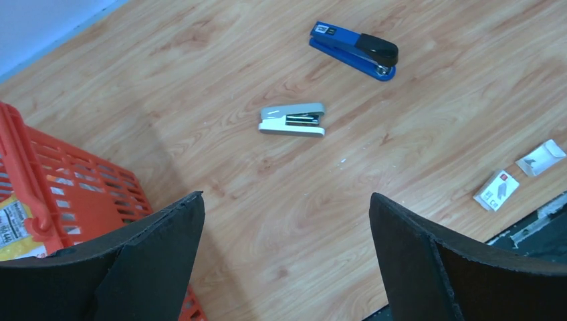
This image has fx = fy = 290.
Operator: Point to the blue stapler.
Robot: (354, 51)
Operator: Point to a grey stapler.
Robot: (293, 120)
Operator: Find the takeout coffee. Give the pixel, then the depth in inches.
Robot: I don't see the takeout coffee anywhere in the frame.
